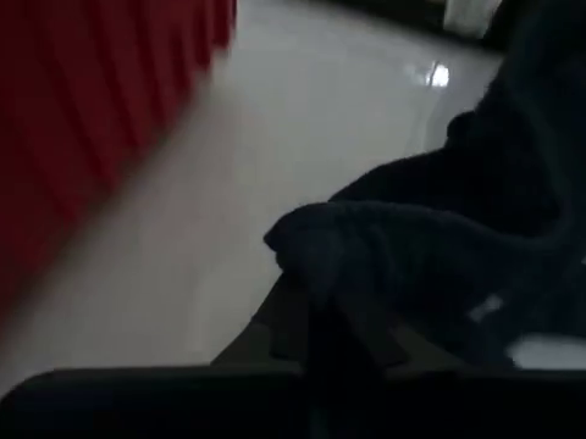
- greater camera distance (the point at column 398, row 137, the point at column 526, row 354): The point at column 398, row 137
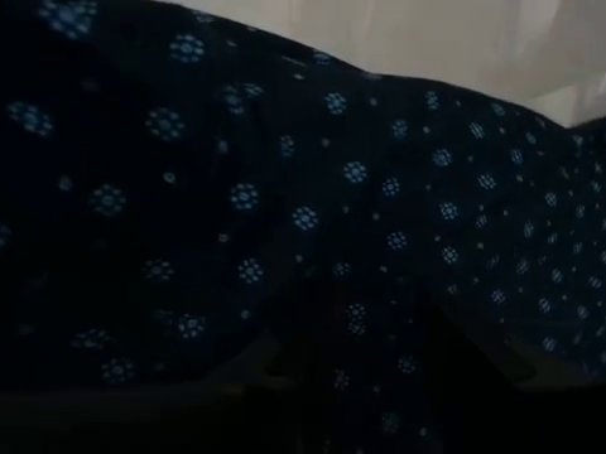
- greater camera distance (the point at column 535, row 368, the point at column 121, row 420): The point at column 535, row 368
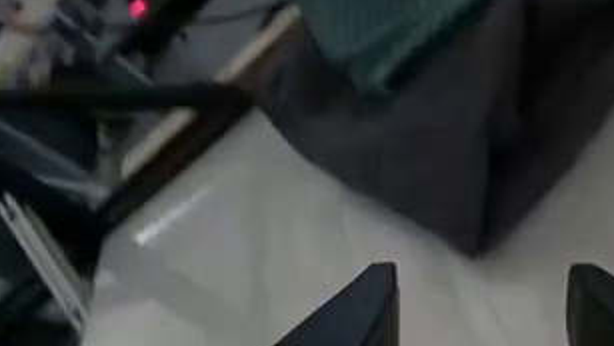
- greater camera distance (the point at column 207, row 133, the point at column 157, row 291): The point at column 207, row 133
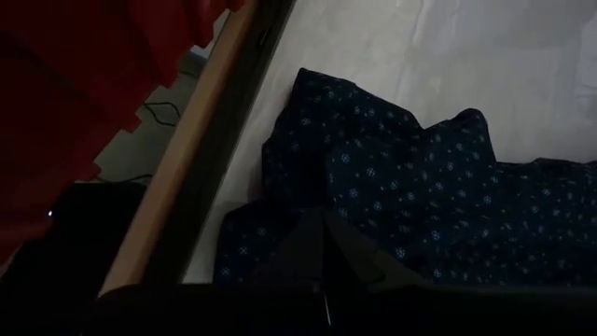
- greater camera distance (the point at column 242, row 77, the point at column 440, row 25): The point at column 440, row 25
